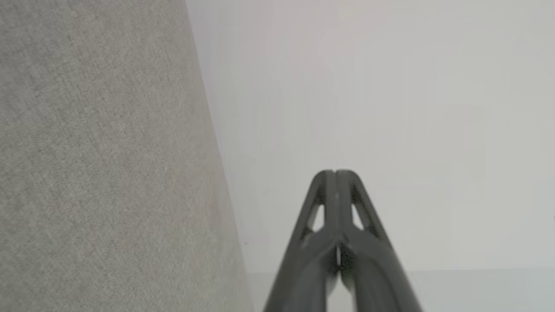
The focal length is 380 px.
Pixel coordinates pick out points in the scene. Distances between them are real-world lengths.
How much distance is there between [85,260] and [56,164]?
5.5cm

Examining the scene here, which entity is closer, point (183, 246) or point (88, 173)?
point (88, 173)

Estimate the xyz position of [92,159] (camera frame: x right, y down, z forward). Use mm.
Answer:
(-101, 1, 226)

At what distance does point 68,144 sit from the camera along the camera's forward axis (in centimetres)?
21.0

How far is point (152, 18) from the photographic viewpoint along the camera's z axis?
28.7cm

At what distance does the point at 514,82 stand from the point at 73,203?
546mm

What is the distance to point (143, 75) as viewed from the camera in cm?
27.3

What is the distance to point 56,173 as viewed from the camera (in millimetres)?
202

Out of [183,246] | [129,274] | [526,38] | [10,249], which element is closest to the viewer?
[10,249]

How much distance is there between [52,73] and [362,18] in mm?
407

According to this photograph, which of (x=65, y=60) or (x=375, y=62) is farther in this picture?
(x=375, y=62)

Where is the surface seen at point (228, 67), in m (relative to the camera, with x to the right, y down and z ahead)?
(-0.077, -0.142, 0.607)

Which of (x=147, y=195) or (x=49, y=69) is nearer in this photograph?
(x=49, y=69)

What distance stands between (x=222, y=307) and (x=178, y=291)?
114mm

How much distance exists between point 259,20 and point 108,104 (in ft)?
1.174

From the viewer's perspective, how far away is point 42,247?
0.195 metres

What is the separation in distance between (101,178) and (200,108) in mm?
146

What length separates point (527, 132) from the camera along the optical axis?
534 mm

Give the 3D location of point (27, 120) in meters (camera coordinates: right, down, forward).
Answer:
(-0.113, -0.017, 0.187)

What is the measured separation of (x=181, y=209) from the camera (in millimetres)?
322

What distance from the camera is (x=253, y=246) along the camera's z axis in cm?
84.7

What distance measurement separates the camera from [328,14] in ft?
1.674

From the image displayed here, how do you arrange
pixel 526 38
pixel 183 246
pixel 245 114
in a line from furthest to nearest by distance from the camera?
pixel 245 114 → pixel 526 38 → pixel 183 246
